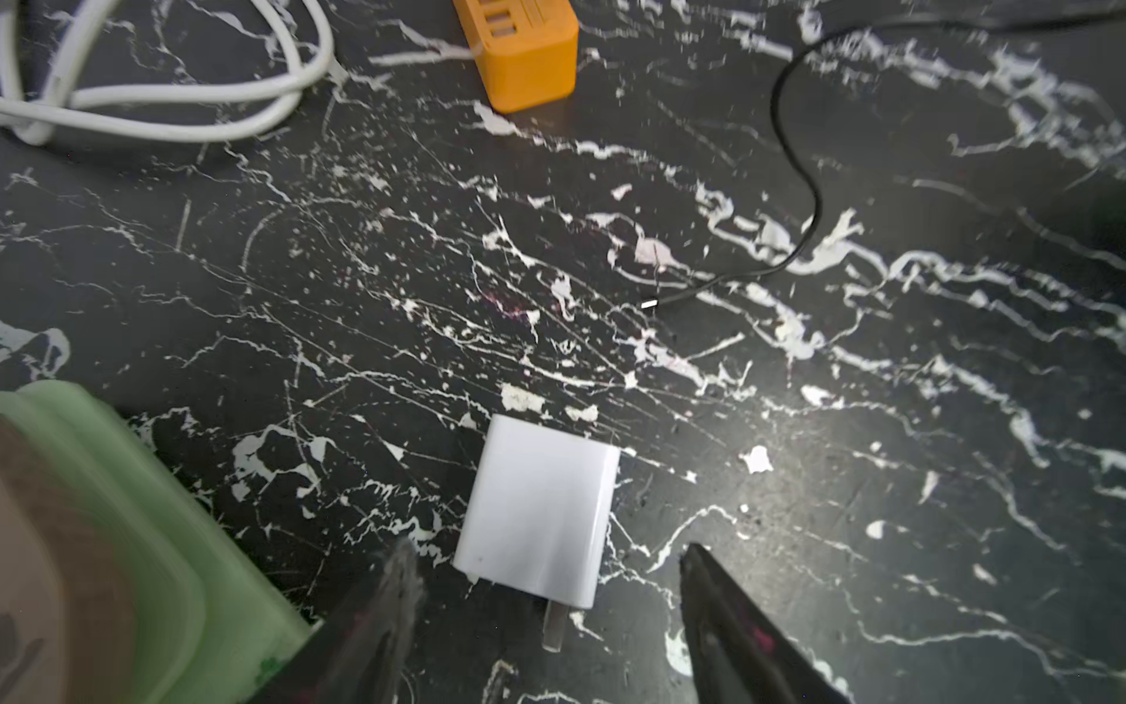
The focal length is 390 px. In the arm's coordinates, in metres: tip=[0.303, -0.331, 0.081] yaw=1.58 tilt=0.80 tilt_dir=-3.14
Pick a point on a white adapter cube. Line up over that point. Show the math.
White adapter cube: at (537, 514)
Going straight down, the gripper lands at: (551, 543)
Offset right in the picture ~ -0.005 m
Offset up in the picture ~ 0.008 m
Picture right, in the arm's axes = (cos(yaw), sin(yaw)) = (cos(1.58), sin(1.58)) = (-0.009, 1.000)
Picture up, in the arm's axes = (-sin(yaw), cos(yaw)) = (-1.000, -0.009)
Move = offset right * picture right + offset up * picture up = -0.005 * (-0.009, 1.000) + 0.008 * (-1.000, -0.009) = (-0.008, -0.005) m
Target = tip + move = (0.303, -0.331) + (-0.008, -0.005) = (0.295, -0.336) m
Length of the move = sqrt((-0.008)**2 + (-0.005)**2) = 0.009 m
Lined up before moving (within 0.02 m)? 0.009 < 0.02, so yes
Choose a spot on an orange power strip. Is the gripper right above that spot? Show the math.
Orange power strip: at (522, 35)
Going straight down, the gripper lands at: (551, 543)
Offset right in the picture ~ -0.012 m
Offset up in the picture ~ 0.211 m
Picture right, in the arm's axes = (cos(yaw), sin(yaw)) = (cos(1.58), sin(1.58)) = (-0.009, 1.000)
Picture up, in the arm's axes = (-sin(yaw), cos(yaw)) = (-1.000, -0.009)
Move = offset right * picture right + offset up * picture up = -0.012 * (-0.009, 1.000) + 0.211 * (-1.000, -0.009) = (-0.211, -0.014) m
Target = tip + move = (0.303, -0.331) + (-0.211, -0.014) = (0.092, -0.345) m
Length of the move = sqrt((-0.211)**2 + (-0.014)**2) = 0.211 m
Lined up (within 0.02 m)? 0.211 >= 0.02, so no
